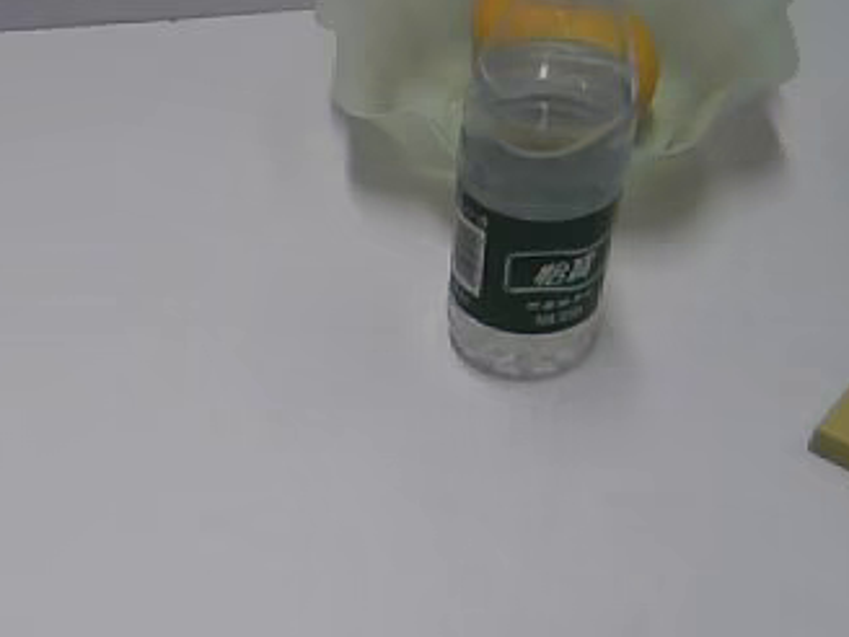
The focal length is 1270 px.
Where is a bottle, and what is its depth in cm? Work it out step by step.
Position in the image: (550, 120)
Edges: (461, 132), (631, 152)
Apparent size = √((631 − 461)² + (152 − 132)²) = 171 px
Physical size ≈ 5.8 cm
Distance = focal length × physical size ÷ apparent size = 1270 × 5.8 ÷ 171 = 43.1 cm
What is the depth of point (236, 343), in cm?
51.8
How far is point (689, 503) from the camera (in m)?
0.450
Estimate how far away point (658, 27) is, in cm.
62.1
